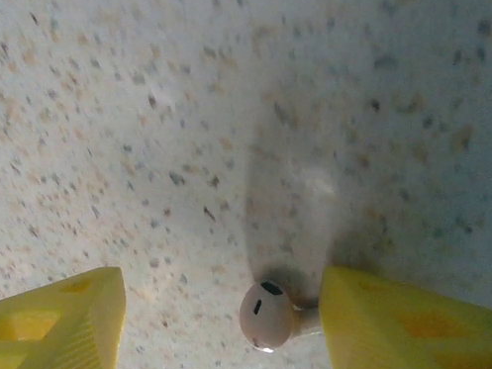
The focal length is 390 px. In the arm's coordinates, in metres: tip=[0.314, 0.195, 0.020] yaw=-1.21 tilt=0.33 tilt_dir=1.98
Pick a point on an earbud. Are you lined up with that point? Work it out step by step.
Earbud: at (270, 321)
Spot straight below the gripper: (235, 254)
Offset right in the image: about 0.012 m
Offset up in the image: about -0.012 m
Image right, in the arm's axes = (cos(yaw), sin(yaw)) = (cos(-1.21), sin(-1.21)) = (0.353, -0.936)
Image up, in the arm's axes = (-sin(yaw), cos(yaw)) = (0.936, 0.353)
Move = offset right * image right + offset up * image up = 0.012 * (0.353, -0.936) + (-0.012) * (0.936, 0.353) = (-0.007, -0.015) m
Goal = tip + move = (0.314, 0.195) + (-0.007, -0.015) = (0.307, 0.180) m
Distance to move = sqrt((-0.007)^2 + (-0.015)^2) = 0.017 m
Lined up (within 0.02 m)? 0.017 < 0.02, so yes
